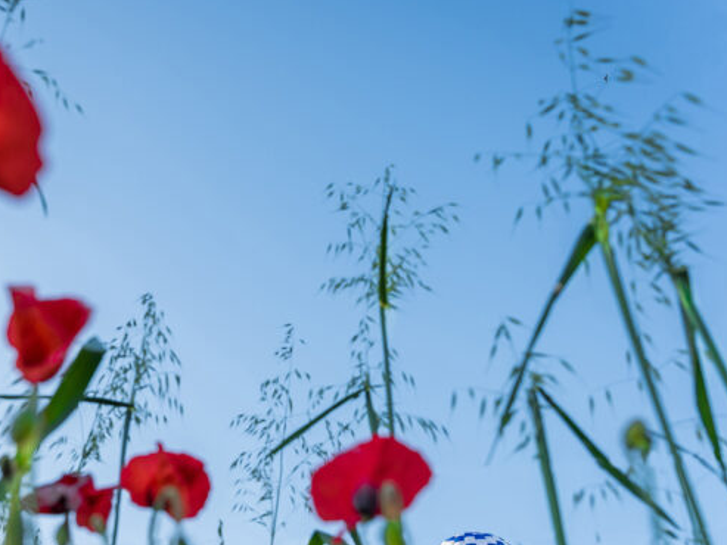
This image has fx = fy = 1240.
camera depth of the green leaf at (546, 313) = 54.8cm
